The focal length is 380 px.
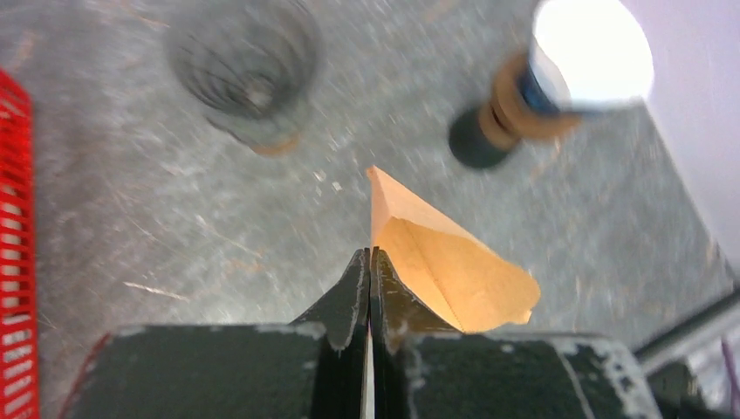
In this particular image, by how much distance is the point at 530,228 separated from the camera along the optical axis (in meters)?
0.51

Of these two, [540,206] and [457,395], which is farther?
[540,206]

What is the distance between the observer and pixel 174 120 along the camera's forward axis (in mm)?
441

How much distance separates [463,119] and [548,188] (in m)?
0.16

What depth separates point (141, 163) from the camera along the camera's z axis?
1.399ft

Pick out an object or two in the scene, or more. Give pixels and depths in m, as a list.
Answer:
- brown paper coffee filter (445,266): 0.157 m

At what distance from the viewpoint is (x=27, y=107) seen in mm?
401

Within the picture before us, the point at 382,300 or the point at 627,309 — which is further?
the point at 627,309

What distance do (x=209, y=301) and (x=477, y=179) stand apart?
1.187 ft

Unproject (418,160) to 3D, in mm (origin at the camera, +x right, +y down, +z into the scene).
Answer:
(55, -65, 493)

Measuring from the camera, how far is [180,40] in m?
0.25

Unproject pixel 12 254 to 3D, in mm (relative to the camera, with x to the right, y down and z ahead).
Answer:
(-344, 42, 354)

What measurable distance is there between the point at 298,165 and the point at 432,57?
24.3 cm

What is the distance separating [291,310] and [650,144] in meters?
0.58

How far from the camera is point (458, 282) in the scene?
0.16m

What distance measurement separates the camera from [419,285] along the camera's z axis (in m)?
0.15

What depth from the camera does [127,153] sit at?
0.43 m

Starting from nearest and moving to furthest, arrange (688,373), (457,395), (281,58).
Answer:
(457,395) → (281,58) → (688,373)
